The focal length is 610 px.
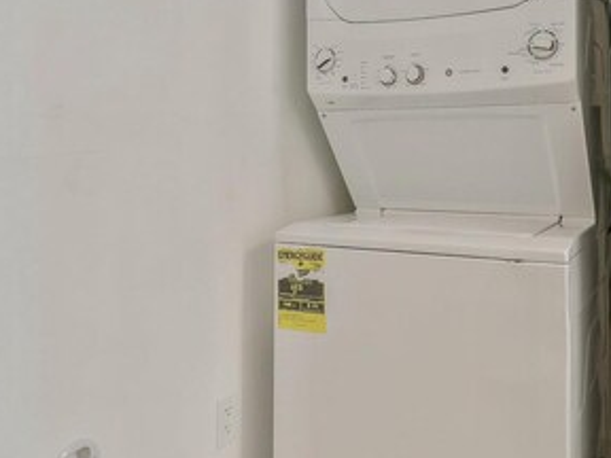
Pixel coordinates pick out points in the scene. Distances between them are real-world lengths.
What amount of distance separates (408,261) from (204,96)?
566mm

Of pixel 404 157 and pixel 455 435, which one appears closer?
pixel 455 435

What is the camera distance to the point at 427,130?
1.47 metres

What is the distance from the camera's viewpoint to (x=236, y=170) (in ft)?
4.75

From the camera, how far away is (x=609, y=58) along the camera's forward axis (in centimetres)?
153

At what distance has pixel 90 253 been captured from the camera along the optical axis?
3.80ft

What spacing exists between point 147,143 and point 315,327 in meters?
0.55

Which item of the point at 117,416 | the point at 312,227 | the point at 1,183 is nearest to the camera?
the point at 1,183

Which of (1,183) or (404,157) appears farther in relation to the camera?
(404,157)

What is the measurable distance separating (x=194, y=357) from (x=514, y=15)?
1011mm

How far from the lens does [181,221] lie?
1.32 metres

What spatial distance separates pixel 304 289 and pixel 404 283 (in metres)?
0.25

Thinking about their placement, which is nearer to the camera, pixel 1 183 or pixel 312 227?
pixel 1 183

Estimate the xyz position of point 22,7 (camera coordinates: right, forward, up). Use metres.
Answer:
(-0.44, 1.00, 0.36)

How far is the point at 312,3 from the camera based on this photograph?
59.5 inches

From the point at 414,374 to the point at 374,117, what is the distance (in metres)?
0.62

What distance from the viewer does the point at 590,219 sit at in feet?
4.50

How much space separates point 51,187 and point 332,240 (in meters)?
0.57

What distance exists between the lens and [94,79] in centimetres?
112

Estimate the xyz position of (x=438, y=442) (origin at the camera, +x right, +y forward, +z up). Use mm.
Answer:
(281, 1289, -433)

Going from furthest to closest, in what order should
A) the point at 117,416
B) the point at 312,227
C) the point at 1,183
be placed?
the point at 312,227
the point at 117,416
the point at 1,183

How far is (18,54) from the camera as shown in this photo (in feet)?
3.32

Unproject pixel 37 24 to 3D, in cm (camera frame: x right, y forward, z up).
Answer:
(-43, 103, 34)
